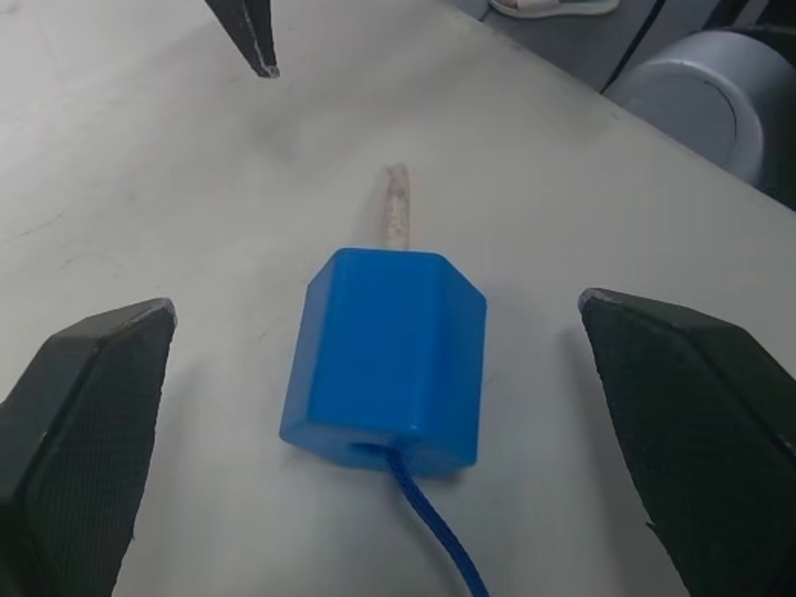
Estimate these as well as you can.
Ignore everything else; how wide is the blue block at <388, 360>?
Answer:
In reality, the blue block at <388, 360> is 3.0 centimetres wide.
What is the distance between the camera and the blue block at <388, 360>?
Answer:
From the lens, the blue block at <388, 360> is about 8.7 centimetres away.
